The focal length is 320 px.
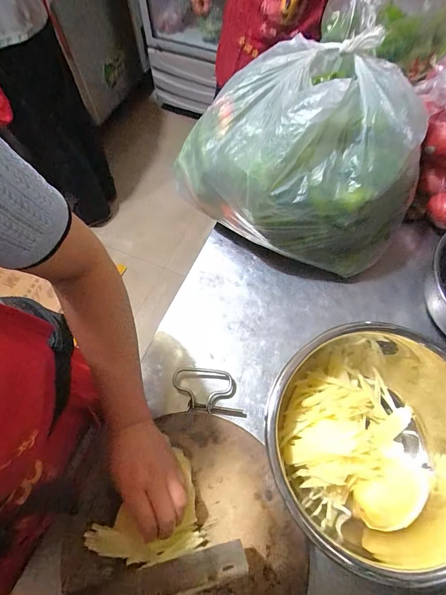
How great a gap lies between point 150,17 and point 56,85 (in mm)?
735

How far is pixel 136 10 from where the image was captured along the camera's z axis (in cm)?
153.5

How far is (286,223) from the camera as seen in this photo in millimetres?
484

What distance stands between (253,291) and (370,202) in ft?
0.760

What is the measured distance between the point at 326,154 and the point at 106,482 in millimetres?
523

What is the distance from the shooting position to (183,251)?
1.530 meters

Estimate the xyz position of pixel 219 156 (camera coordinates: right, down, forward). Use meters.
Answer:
(-0.006, -0.214, 0.490)

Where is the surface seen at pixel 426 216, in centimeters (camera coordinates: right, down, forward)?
(38.9, -15.5, 61.7)

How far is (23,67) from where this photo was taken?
109.0 centimetres

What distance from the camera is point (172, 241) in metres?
1.552

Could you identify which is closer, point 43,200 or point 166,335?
point 43,200

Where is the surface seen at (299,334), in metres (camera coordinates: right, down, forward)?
(0.129, 0.062, 0.544)

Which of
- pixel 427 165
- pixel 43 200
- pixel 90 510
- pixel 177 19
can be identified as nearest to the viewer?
pixel 43 200

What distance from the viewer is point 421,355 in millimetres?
424

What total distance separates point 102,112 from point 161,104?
0.392 metres

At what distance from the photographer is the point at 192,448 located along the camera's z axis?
432mm

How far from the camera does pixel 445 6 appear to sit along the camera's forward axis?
1.851 feet

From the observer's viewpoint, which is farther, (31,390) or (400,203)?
(400,203)

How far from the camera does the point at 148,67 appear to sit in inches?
67.93

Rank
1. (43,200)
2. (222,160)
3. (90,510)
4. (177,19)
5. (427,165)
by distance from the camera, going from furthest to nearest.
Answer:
(177,19), (427,165), (222,160), (90,510), (43,200)

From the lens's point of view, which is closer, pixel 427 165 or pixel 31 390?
pixel 31 390

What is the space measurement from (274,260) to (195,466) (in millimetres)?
360

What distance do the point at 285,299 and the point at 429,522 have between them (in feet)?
1.172
